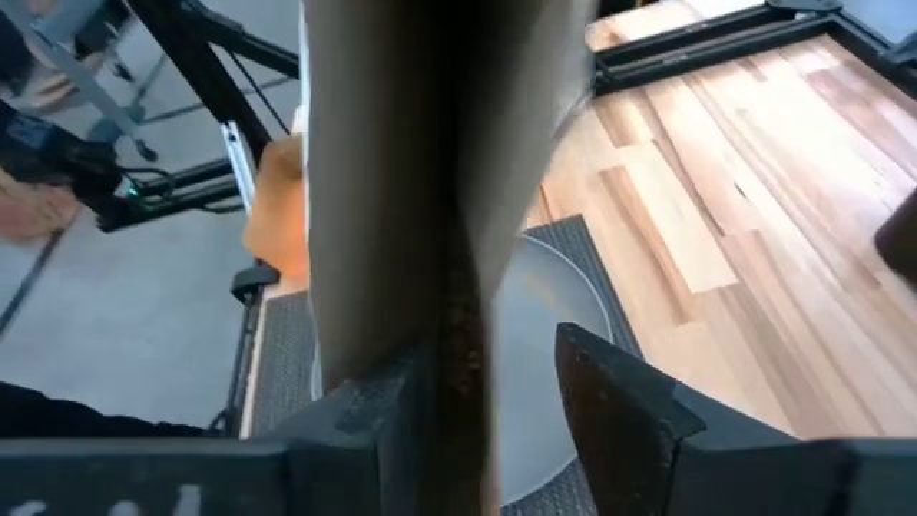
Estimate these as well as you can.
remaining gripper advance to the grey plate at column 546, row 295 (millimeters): 302
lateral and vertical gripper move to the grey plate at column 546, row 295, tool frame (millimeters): 75 to the right, then 129 down
